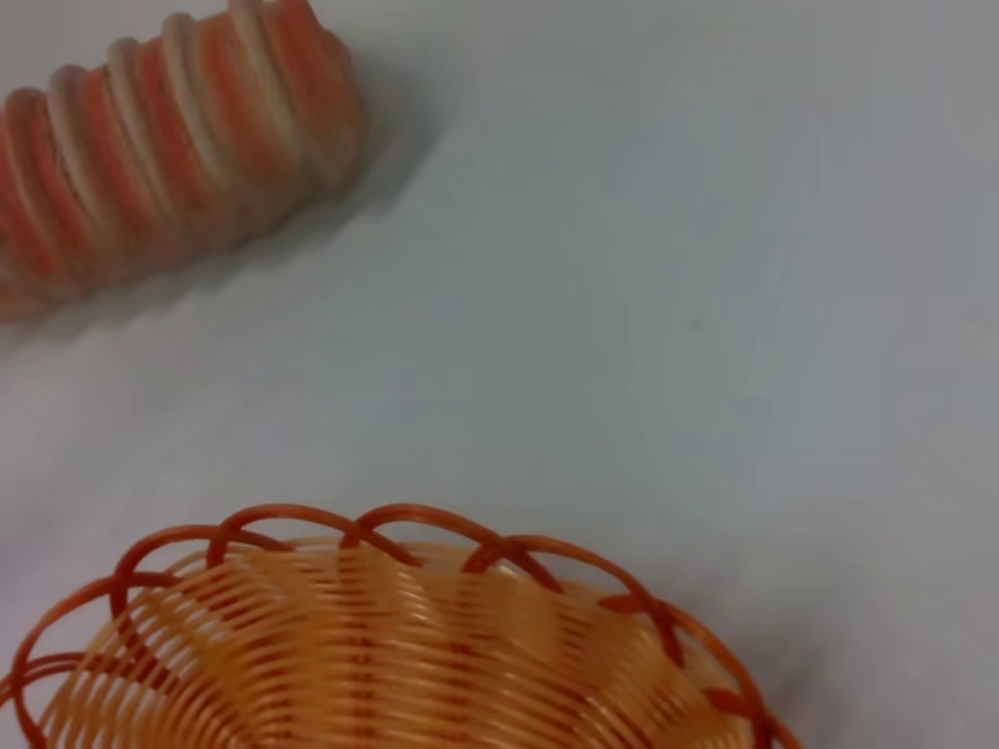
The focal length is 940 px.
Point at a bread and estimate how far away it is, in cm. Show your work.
Location: (155, 127)
Endpoints: (121, 39), (199, 257)
Size in pixels = √((199 - 121)² + (257 - 39)²) = 232 px
Physical size ≈ 6.3 cm
Depth = focal length · physical size / size in pixels = 940 · 6.3 / 232 = 25.5 cm
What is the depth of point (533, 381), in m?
0.246
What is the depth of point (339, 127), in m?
0.261
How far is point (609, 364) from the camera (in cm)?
24.3
